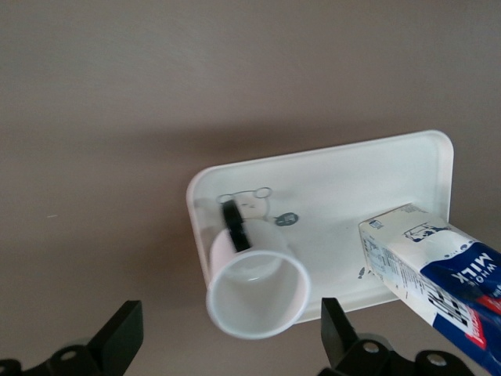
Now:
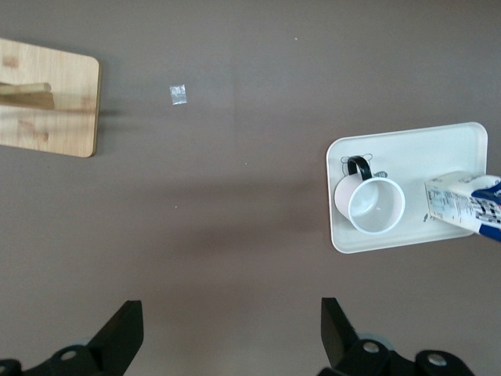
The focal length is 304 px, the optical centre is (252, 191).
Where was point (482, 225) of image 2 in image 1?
[439, 315]
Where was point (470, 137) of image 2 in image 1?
[427, 153]
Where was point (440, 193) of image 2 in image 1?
[378, 248]
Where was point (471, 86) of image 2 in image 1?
[430, 69]
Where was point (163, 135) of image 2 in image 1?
out of view
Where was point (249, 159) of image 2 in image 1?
[55, 209]
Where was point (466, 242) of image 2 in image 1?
hidden
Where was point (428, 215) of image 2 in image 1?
[365, 270]
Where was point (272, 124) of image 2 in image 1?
[86, 148]
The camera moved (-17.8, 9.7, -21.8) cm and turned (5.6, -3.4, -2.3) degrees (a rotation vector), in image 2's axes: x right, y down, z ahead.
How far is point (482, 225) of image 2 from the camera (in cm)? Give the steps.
Match in image 1: (439, 315)
Lens distortion: small
Corrected for the turn = (439, 315) rotated by (-5.6, 3.4, 2.3) degrees = (469, 366)
Shift in y = 366 − 225 = 141 px
Pixels from centre = 366 − 191 = 175 px
Depth = (focal length × move down − pixels from centre × move ahead) ÷ shift = (304 × 9.7 − 175 × (-21.8)) ÷ 141 = (2948.8 − (-3815)) ÷ 141 = 6763.8 ÷ 141 = 48.0 cm
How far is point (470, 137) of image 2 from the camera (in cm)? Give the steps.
Match in image 1: (427, 153)
Lens distortion: small
Corrected for the turn = (427, 153) rotated by (-5.6, 3.4, 2.3) degrees = (452, 190)
Shift in y = 190 − 137 = 53 px
Pixels from centre = 190 − 191 = -1 px
Depth = (focal length × move down − pixels from centre × move ahead) ÷ shift = (304 × 9.7 − (-1) × (-21.8)) ÷ 53 = (2948.8 − 21.8) ÷ 53 = 2927 ÷ 53 = 55.2 cm
